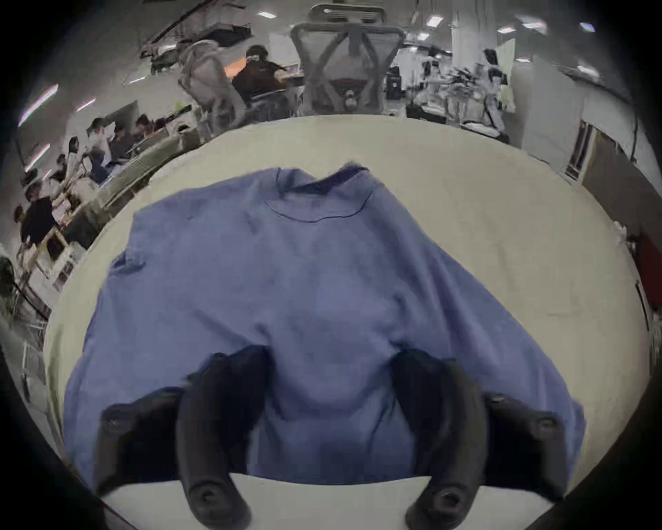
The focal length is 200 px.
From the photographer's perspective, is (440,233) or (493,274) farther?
(440,233)

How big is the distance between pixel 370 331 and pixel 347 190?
0.131m

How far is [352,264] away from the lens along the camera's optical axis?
133 mm

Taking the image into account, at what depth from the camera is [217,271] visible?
0.141 m

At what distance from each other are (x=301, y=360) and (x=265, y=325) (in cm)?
3.1

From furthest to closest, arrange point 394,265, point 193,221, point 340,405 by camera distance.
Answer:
1. point 193,221
2. point 394,265
3. point 340,405

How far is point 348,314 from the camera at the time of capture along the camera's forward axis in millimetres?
110

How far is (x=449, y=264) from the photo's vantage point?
0.120 meters

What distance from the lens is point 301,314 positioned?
11.3 centimetres

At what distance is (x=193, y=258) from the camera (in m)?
0.152

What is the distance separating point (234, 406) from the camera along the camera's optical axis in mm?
62

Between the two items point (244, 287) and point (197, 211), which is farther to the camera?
point (197, 211)

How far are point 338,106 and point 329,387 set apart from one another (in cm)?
117.9

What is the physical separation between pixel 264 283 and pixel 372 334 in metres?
0.079

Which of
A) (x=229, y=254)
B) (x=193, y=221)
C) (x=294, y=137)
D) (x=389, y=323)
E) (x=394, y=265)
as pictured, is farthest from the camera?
(x=294, y=137)

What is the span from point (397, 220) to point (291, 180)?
12.5cm

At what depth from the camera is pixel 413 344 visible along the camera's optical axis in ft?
0.318

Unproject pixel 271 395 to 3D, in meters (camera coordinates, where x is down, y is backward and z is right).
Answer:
(0.071, -0.090, -0.033)

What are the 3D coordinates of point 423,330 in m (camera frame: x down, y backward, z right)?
(0.036, -0.099, 0.052)

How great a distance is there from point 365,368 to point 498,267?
12.2cm

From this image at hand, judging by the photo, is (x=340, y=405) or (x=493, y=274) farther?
(x=493, y=274)

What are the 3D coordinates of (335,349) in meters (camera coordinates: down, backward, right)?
(0.045, -0.100, 0.002)

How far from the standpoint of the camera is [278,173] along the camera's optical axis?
0.199m
